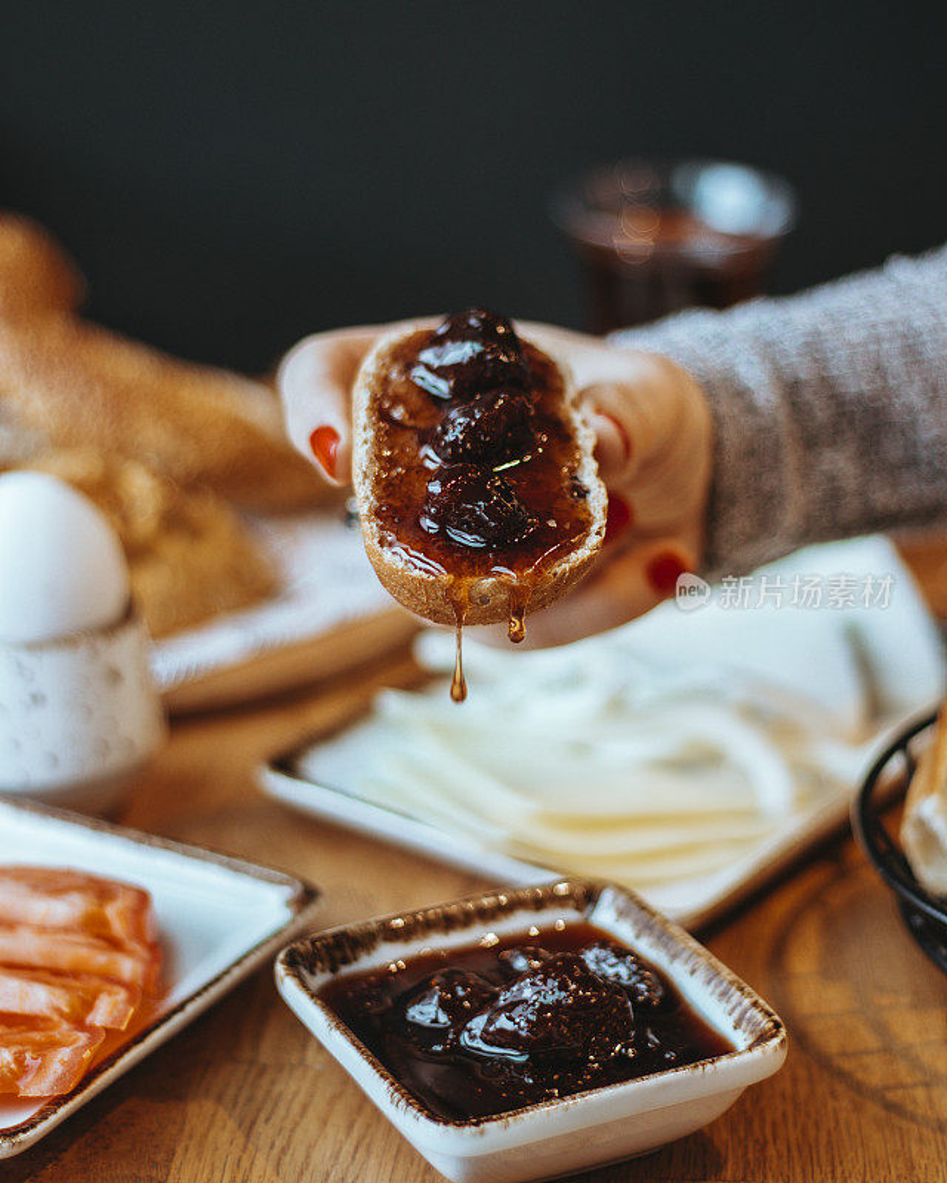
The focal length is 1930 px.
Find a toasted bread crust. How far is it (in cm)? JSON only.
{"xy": [438, 583], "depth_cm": 45.8}
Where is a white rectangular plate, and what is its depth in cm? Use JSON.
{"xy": [512, 870], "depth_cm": 56.8}
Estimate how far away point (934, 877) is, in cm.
51.8
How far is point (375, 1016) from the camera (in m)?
0.48
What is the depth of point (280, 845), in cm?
60.8
